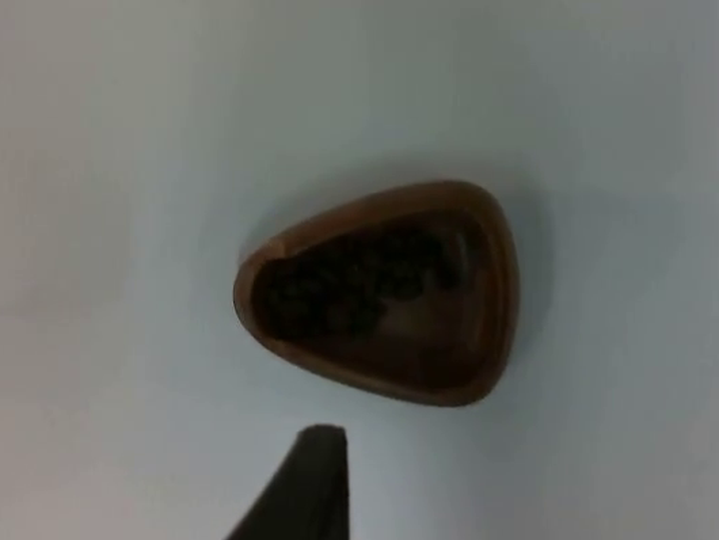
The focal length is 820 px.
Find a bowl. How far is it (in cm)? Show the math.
Pixel: (385, 296)
Edges: (234, 293), (517, 293)
Size in pixels = 517 − 234 = 283 px
True size ≈ 9.6 cm
Distance = focal length × true size ÷ size in pixels = 820 × 9.6 ÷ 283 = 27.8 cm
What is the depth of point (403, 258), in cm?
29.3
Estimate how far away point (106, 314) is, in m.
0.295
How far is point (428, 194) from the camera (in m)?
0.277
